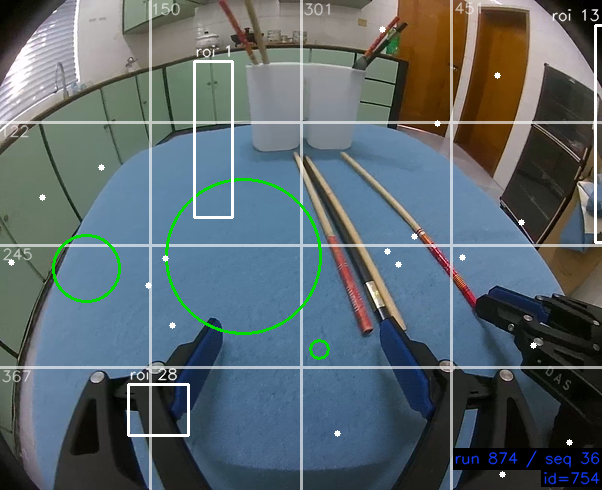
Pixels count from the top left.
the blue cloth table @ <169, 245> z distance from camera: 6.7 inches
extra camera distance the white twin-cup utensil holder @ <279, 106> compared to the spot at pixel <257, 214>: 1.6 inches
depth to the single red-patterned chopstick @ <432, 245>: 7.0 inches
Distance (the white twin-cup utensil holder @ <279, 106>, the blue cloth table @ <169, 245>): 8.0 inches
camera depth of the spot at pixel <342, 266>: 6.2 inches
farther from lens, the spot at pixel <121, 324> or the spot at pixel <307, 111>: the spot at pixel <307, 111>
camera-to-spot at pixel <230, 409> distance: 3.8 inches
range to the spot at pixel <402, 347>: 3.4 inches
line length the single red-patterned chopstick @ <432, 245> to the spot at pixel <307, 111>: 8.8 inches
